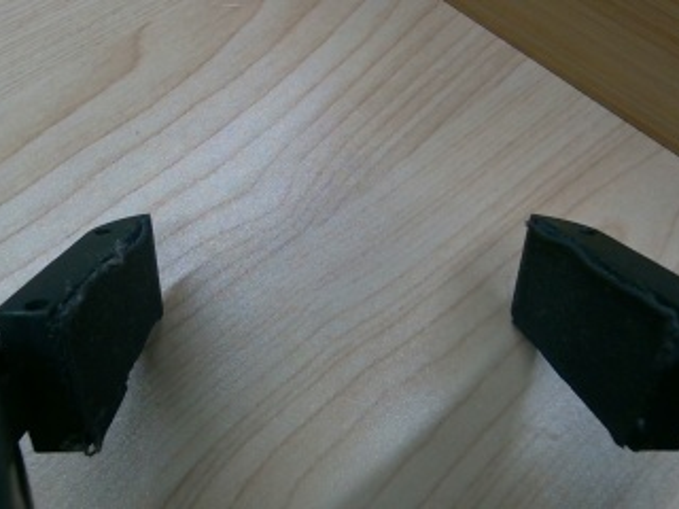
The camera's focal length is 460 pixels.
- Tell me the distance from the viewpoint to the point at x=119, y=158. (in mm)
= 112
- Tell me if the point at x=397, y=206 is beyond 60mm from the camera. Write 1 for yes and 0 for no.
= 1
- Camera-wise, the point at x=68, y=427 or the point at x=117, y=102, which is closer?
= point at x=68, y=427
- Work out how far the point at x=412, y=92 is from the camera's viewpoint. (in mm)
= 127
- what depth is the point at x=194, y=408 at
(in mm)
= 90
